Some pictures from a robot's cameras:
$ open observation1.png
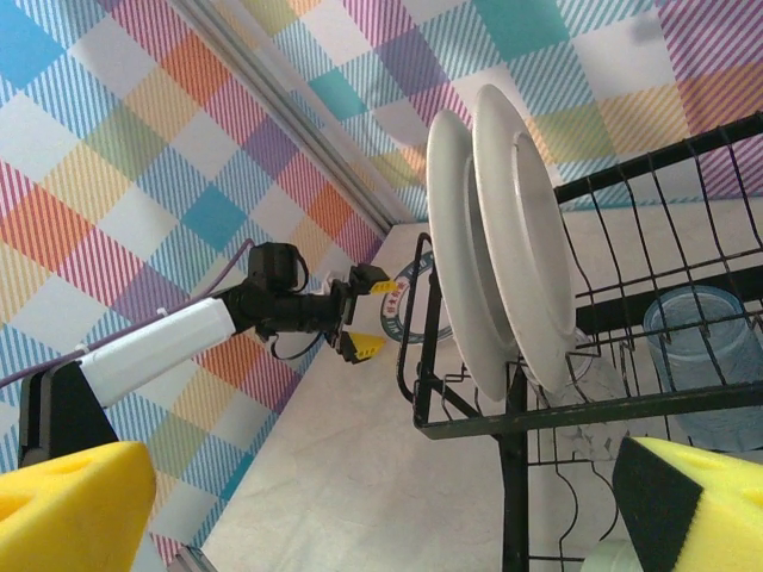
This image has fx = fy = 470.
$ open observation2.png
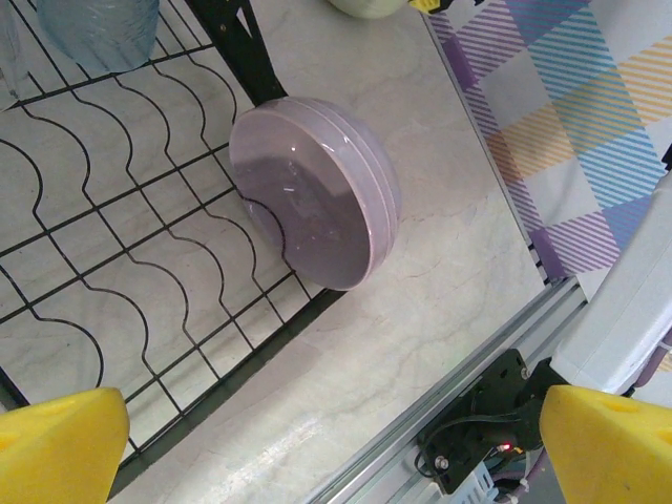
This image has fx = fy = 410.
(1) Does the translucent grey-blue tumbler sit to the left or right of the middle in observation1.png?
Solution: right
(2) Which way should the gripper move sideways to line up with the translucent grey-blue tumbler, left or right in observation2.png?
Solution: left
